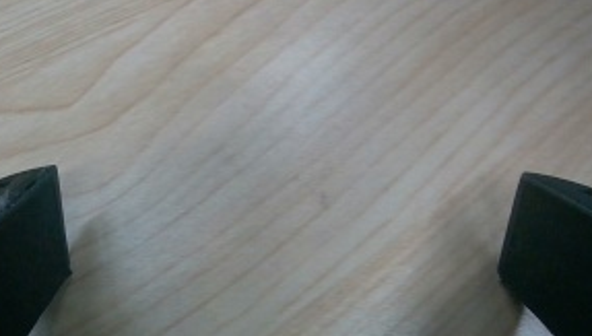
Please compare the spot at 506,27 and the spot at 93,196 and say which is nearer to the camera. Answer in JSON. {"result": "spot at 93,196"}
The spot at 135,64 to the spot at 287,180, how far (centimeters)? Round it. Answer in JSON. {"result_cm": 5}
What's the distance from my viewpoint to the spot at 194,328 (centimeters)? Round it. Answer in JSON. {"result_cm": 9}
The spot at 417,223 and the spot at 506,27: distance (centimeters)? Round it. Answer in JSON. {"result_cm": 7}
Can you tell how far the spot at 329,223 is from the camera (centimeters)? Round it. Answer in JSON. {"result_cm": 10}
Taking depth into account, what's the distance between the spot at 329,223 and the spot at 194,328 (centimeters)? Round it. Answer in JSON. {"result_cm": 4}
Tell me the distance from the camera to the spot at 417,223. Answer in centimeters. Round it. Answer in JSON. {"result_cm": 10}
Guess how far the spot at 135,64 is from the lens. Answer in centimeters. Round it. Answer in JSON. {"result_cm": 11}
